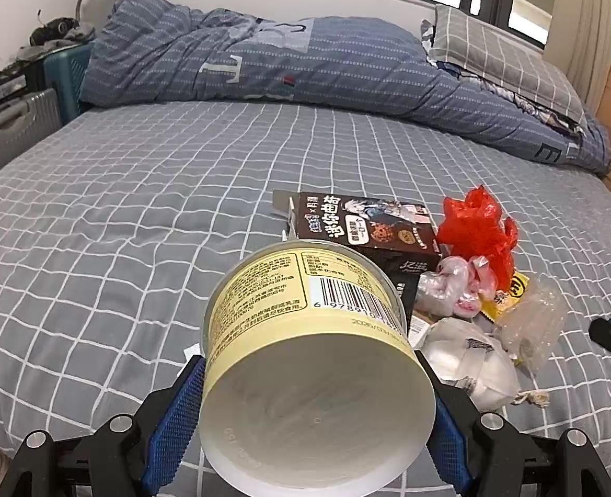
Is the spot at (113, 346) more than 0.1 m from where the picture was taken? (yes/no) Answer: yes
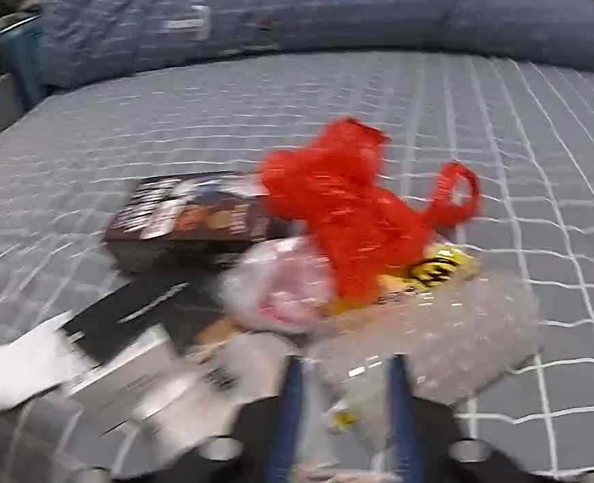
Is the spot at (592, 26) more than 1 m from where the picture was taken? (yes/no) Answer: no
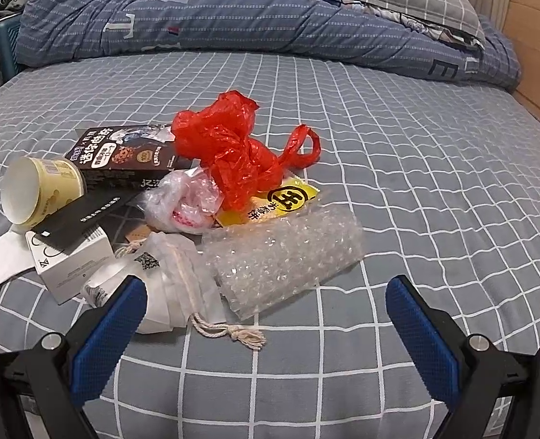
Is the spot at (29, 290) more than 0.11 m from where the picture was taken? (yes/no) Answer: yes
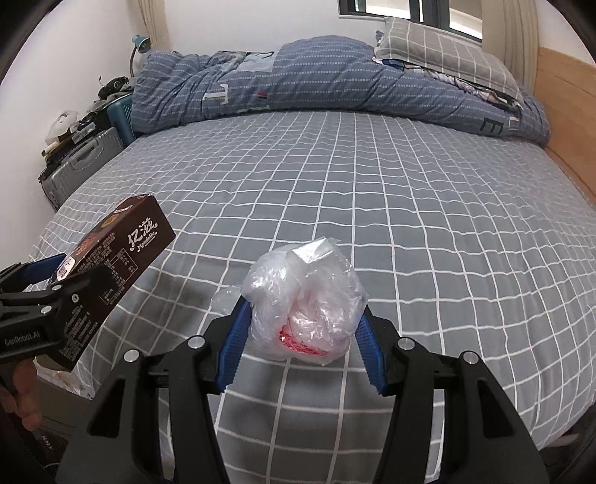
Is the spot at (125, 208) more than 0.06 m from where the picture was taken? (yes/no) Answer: yes
